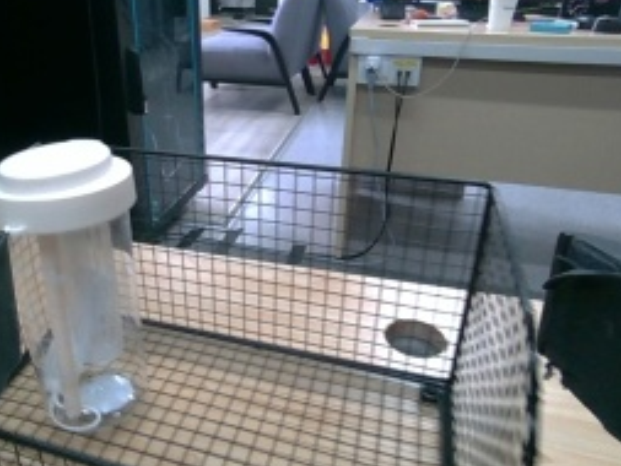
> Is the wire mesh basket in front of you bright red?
No, the wire mesh basket is black.
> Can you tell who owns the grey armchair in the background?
No, I can't tell from the photo who owns the armchair.
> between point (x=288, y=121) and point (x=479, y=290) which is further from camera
Point (x=288, y=121).
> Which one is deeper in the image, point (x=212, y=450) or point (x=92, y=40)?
Point (x=92, y=40).
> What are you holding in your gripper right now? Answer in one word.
Nothing
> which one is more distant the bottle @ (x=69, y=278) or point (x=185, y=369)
Point (x=185, y=369).
